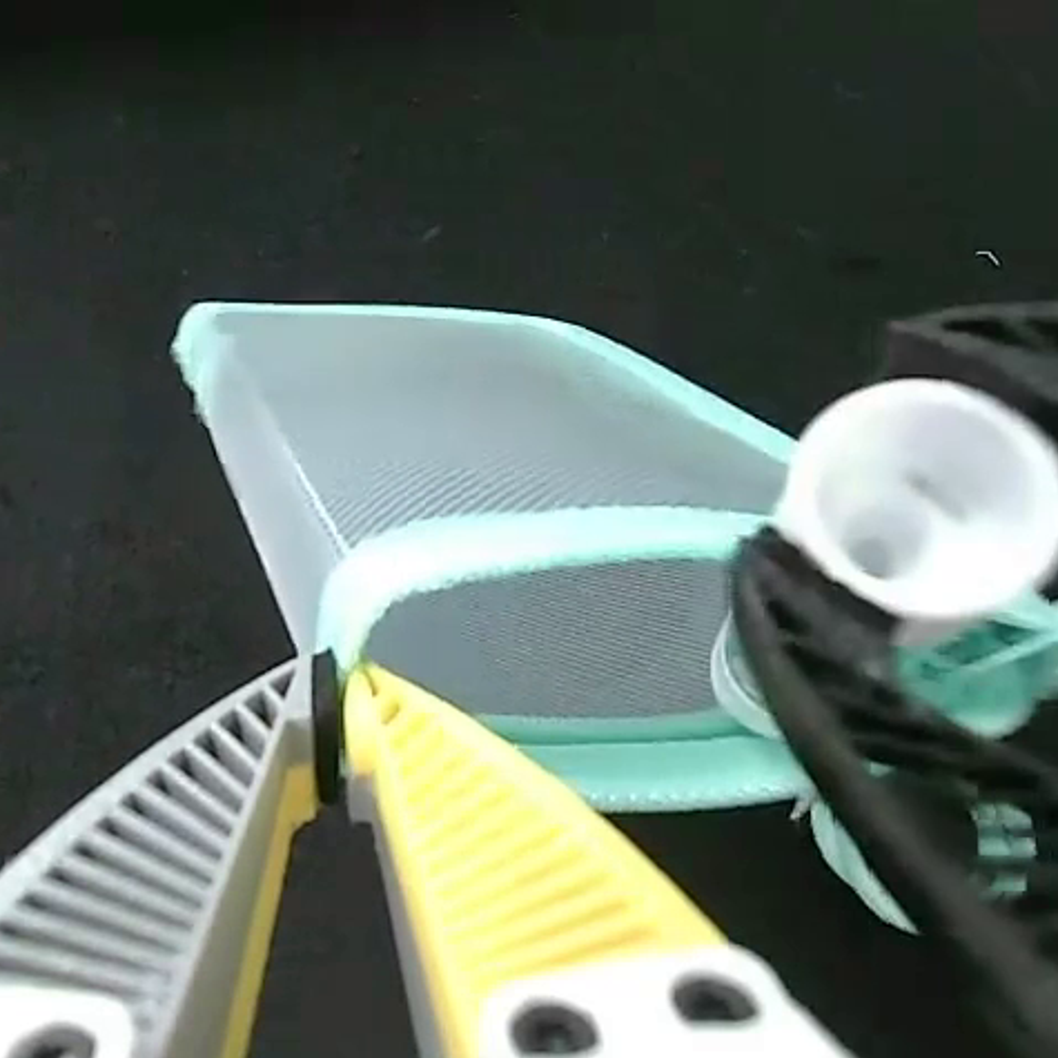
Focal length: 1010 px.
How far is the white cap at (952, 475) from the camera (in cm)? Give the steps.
Actual span: about 2.1 cm
Edge pixels: (851, 590), (1010, 410)
Apparent span = sqrt((1010 - 851)^2 + (590 - 410)^2) = 240 px
Distance from the camera = focal length * actual span / apparent span = 1010 * 2.1 / 240 = 8.8 cm
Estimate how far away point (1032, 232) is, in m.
0.36
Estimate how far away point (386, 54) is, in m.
0.40
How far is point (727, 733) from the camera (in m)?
0.18
